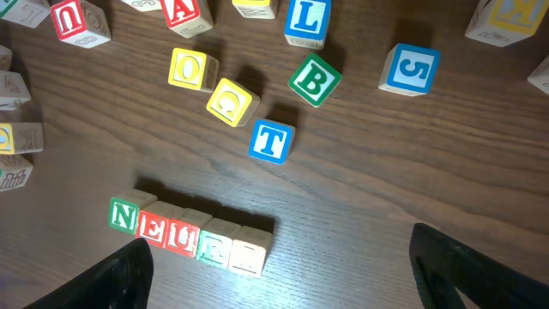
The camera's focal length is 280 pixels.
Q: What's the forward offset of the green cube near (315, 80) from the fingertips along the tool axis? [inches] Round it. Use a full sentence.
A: Depth-wise, along the approach, the green cube near (315, 80) lies in front of the fingers by 6 inches.
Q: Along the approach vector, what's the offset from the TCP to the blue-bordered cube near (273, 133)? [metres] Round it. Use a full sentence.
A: Looking down the gripper's axis, the fingertips are behind the blue-bordered cube near (273, 133) by 0.13 metres.
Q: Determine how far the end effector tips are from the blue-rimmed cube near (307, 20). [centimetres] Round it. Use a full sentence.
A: The distance separating the blue-rimmed cube near (307, 20) from the fingertips is 17 centimetres.
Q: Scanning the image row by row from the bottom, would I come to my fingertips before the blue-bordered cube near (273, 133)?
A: Yes.
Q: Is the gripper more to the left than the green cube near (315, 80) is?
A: Yes.
